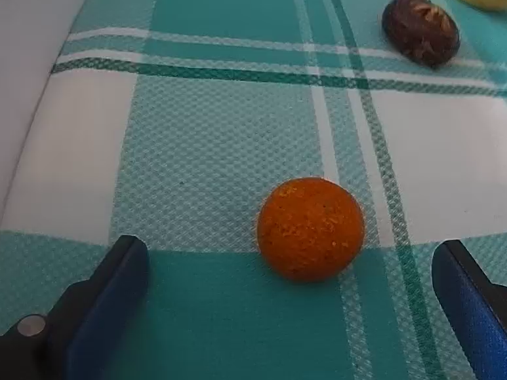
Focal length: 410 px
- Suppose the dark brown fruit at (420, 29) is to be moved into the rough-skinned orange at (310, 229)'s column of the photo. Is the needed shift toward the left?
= yes
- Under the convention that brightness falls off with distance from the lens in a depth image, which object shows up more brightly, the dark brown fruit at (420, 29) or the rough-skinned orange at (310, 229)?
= the rough-skinned orange
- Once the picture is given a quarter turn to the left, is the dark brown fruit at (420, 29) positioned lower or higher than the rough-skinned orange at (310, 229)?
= higher
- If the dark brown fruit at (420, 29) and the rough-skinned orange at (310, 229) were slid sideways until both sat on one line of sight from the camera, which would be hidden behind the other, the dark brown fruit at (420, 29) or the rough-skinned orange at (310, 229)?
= the dark brown fruit
